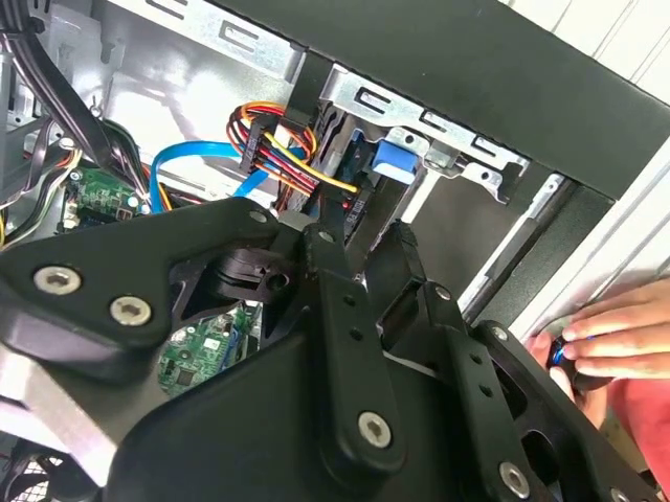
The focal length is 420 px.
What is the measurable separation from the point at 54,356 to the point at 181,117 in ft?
0.90

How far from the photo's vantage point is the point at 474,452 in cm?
6.8

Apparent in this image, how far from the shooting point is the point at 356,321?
0.277 feet

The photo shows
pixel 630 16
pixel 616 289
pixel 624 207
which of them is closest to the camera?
pixel 630 16

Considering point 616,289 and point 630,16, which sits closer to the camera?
point 630,16

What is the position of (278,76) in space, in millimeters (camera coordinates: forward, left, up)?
(135, 18, 56)

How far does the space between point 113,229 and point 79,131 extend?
0.13m

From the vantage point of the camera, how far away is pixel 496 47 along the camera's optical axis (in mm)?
130

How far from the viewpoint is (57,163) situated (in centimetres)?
26.7

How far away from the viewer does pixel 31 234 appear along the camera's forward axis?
334 mm

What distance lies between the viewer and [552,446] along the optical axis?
0.09m

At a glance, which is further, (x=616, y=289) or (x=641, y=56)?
(x=616, y=289)

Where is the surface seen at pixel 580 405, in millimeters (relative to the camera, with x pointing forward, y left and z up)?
(413, -249, -157)

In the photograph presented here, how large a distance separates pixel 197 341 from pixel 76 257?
34.4cm

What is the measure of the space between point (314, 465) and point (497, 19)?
0.13 metres

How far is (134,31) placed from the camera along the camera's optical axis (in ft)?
0.89

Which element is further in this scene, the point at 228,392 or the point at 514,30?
the point at 514,30

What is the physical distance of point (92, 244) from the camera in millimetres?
74

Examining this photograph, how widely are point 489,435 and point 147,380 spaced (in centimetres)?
5.9

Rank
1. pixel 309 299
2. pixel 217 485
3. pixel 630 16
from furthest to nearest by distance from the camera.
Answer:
pixel 630 16, pixel 309 299, pixel 217 485

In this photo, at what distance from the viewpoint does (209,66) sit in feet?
0.94

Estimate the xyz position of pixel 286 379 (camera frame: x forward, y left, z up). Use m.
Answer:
(0.073, 0.008, -0.023)
